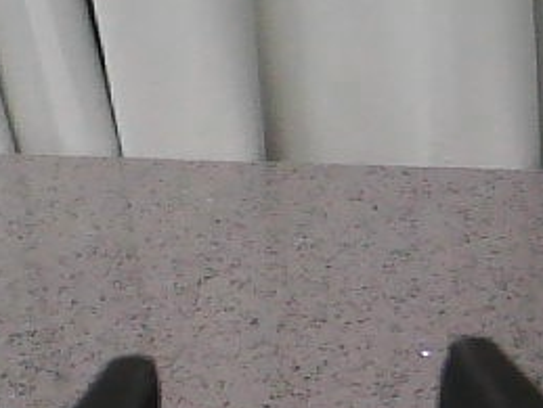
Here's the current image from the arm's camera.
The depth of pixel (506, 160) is 60 cm.
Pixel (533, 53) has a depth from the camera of 57 cm.
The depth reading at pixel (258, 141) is 64 cm.
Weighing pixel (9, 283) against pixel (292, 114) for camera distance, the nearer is pixel (9, 283).
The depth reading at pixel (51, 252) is 57 cm.
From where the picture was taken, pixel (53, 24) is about 62 cm away.
